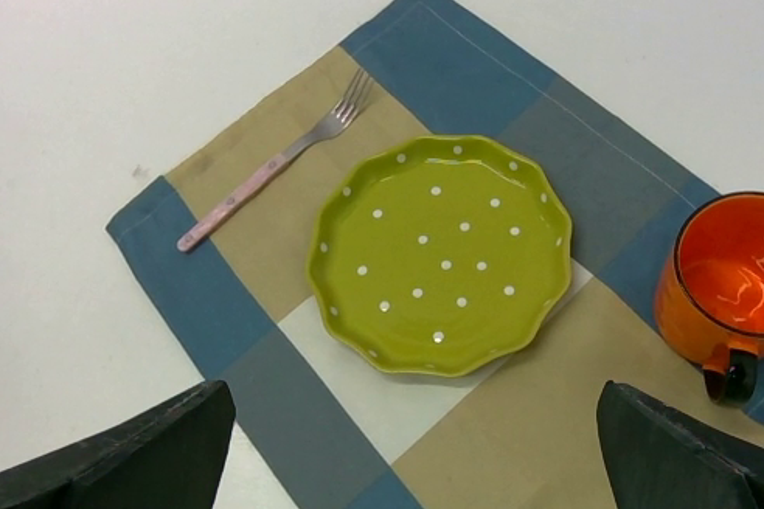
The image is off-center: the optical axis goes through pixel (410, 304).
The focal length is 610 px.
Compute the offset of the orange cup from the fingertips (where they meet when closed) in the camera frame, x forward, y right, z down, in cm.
[25.5, 22.7, -4.4]
